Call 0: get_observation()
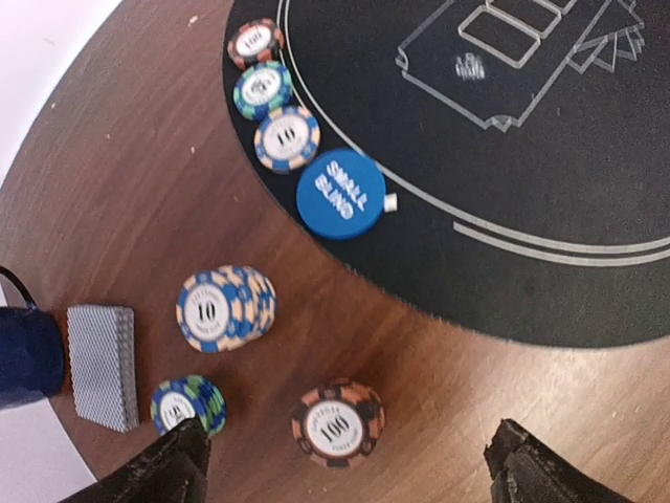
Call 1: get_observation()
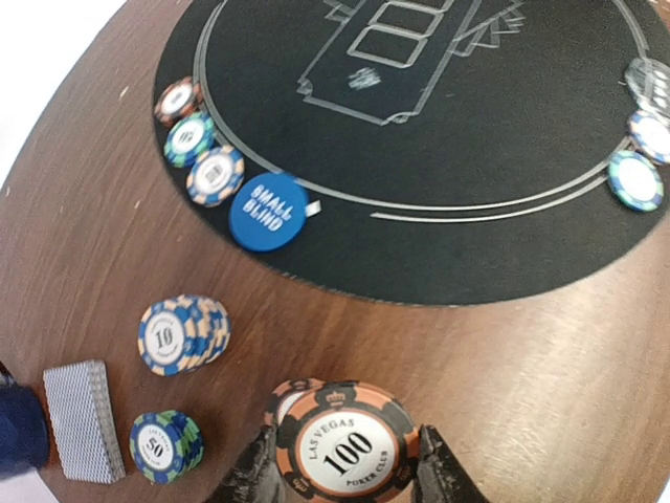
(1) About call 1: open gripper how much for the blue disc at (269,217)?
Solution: 4.8 cm
